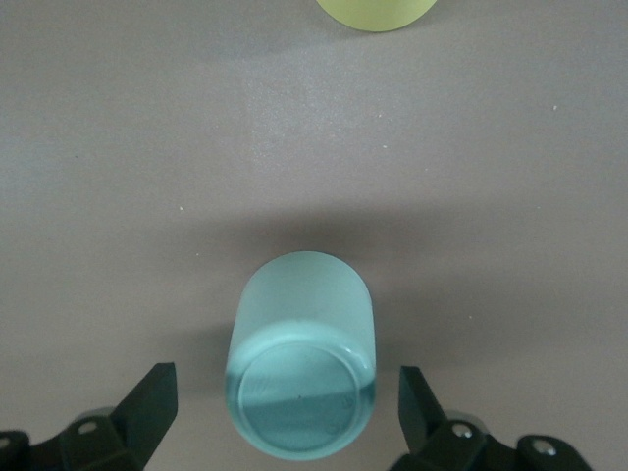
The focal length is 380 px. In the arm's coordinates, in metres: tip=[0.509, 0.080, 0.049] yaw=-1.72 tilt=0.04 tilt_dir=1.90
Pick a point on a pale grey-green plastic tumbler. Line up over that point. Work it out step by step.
Pale grey-green plastic tumbler: at (301, 350)
Going straight down, the gripper lands at: (291, 375)
Error right in the image ≈ 0.007 m
Error up in the image ≈ 0.022 m
Image right, in the arm's axes = (cos(yaw), sin(yaw)) = (cos(-1.72), sin(-1.72)) = (-0.149, -0.989)
Image up, in the arm's axes = (-sin(yaw), cos(yaw)) = (0.989, -0.149)
Move = error right × image right + error up × image up = 0.007 × (-0.149, -0.989) + 0.022 × (0.989, -0.149) = (0.021, -0.010) m
Goal = tip + move = (0.509, 0.080) + (0.021, -0.010) = (0.530, 0.070) m
Length of the move = √(0.021² + (-0.010)²) = 0.023 m
Lined up to begin with (within 0.02 m)? 0.023 ≥ 0.02, so no
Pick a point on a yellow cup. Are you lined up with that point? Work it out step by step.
Yellow cup: at (367, 15)
Going straight down, the gripper lands at: (291, 375)
Error right in the image ≈ 0.036 m
Error up in the image ≈ 0.162 m
Image right, in the arm's axes = (cos(yaw), sin(yaw)) = (cos(-1.72), sin(-1.72)) = (-0.149, -0.989)
Image up, in the arm's axes = (-sin(yaw), cos(yaw)) = (0.989, -0.149)
Move = error right × image right + error up × image up = 0.036 × (-0.149, -0.989) + 0.162 × (0.989, -0.149) = (0.155, -0.060) m
Goal = tip + move = (0.509, 0.080) + (0.155, -0.060) = (0.664, 0.020) m
Length of the move = √(0.155² + (-0.060)²) = 0.166 m
Lined up (within 0.02 m)? 0.166 ≥ 0.02, so no
